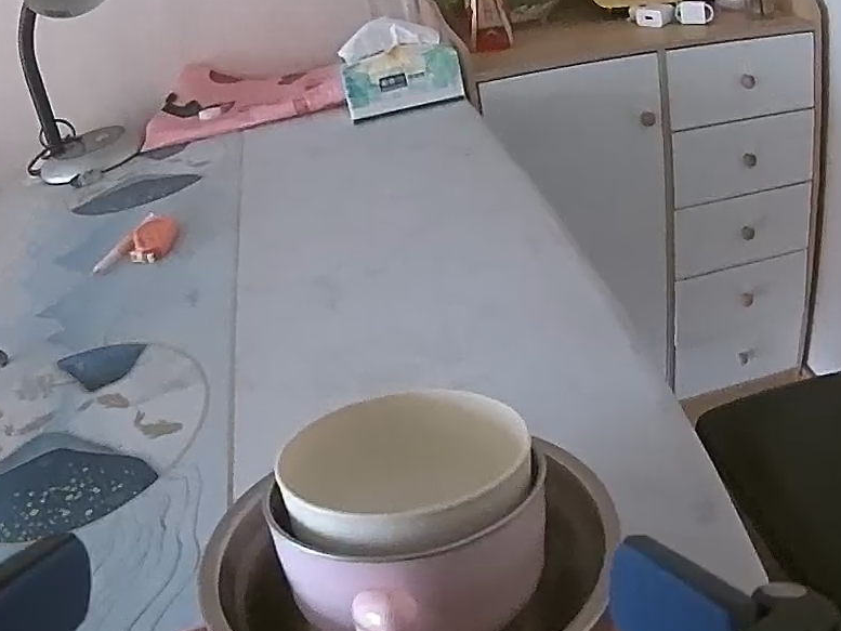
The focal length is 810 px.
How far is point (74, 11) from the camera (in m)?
1.04
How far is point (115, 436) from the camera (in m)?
0.63
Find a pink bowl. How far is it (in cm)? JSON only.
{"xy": [415, 605], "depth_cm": 31.0}
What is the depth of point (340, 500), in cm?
32.7
